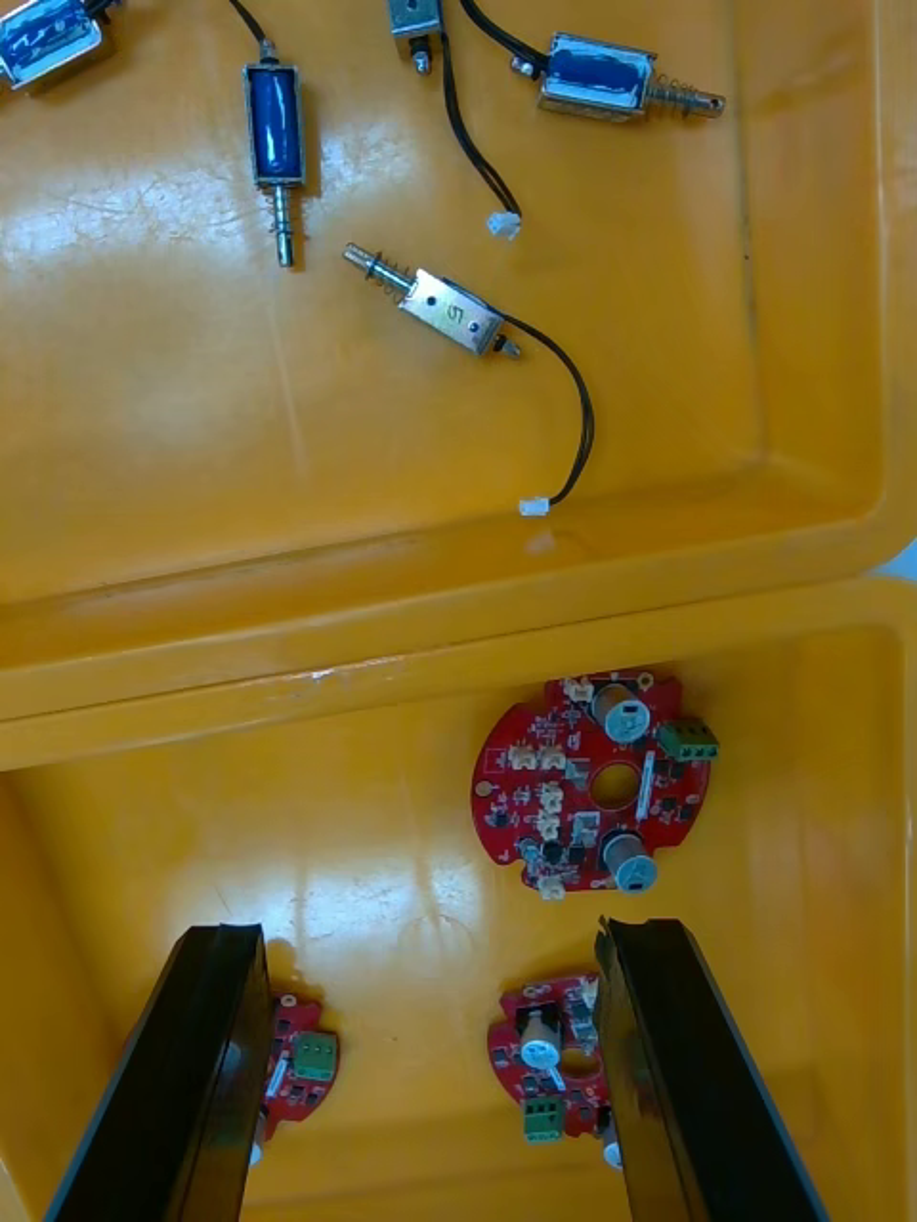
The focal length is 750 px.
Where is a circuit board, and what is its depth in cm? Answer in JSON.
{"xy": [533, 787], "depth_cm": 27.1}
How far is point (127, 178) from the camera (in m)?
0.230
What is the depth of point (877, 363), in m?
0.180
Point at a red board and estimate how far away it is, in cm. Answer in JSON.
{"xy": [583, 1100], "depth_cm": 32.3}
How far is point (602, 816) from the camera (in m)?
0.281
